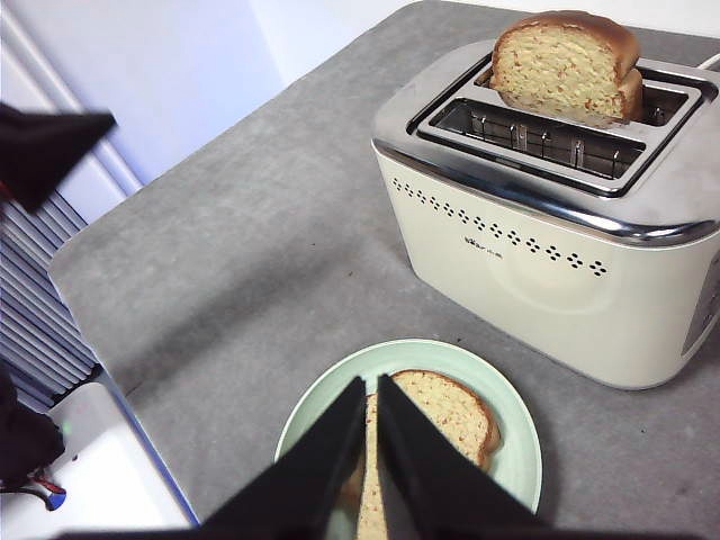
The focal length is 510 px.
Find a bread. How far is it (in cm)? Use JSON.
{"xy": [566, 61], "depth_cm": 30.6}
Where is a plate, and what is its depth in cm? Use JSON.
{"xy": [515, 469], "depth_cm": 36.6}
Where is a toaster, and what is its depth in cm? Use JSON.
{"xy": [568, 230], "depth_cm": 28.2}
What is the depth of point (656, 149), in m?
0.283
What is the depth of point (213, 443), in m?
0.454
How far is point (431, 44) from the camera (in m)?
0.825
